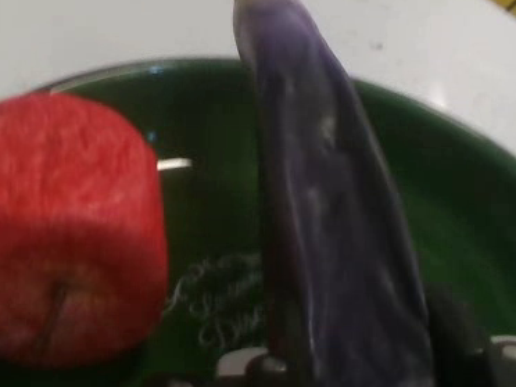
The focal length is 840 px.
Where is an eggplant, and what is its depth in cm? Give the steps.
Location: (341, 282)
Opposite edges: (262, 221), (401, 206)
Size in pixels = √((401 − 262)² + (221 − 206)²) = 140 px
Real size ≈ 3.0 cm
Distance = focal length × real size / size in pixels = 840 × 3.0 / 140 = 18.0 cm
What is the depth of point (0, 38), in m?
0.388
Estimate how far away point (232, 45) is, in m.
0.401
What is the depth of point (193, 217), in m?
0.301
